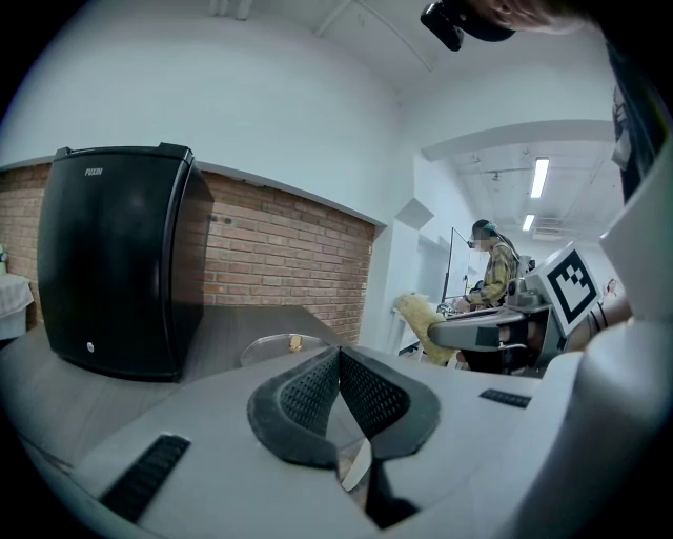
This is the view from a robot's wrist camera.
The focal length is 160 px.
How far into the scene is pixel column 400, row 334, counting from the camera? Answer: about 1.36m
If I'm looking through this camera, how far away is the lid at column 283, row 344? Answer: about 0.50m
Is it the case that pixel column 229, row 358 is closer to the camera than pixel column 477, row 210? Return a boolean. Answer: true
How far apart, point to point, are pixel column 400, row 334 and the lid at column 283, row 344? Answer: about 1.21m
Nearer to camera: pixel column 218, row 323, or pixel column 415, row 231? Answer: pixel column 218, row 323
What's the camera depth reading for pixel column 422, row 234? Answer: about 1.53m
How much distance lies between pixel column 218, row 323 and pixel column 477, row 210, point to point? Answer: about 5.17m
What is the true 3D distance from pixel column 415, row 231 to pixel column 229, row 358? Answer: about 1.58m
